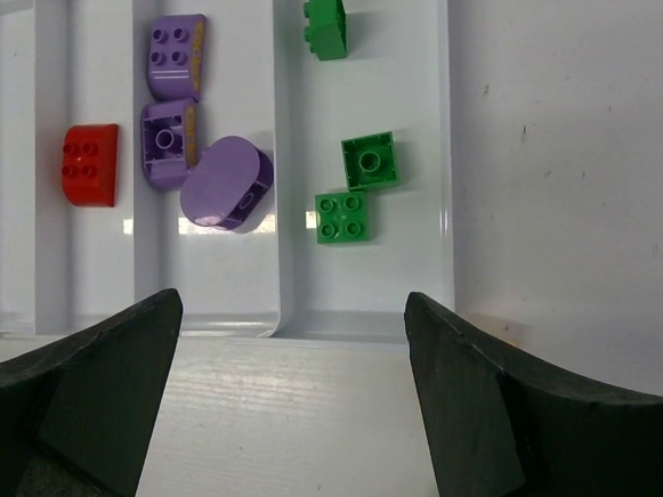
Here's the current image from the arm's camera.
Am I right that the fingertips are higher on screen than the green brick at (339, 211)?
Nope.
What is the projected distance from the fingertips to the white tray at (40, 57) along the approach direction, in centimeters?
23.7
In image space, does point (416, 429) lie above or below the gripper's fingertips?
Below.
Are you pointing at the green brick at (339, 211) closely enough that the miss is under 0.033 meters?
Nope.
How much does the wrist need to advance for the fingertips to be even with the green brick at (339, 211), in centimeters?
11.7
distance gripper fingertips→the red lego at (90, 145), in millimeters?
243
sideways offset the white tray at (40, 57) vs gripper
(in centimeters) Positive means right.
-19.6
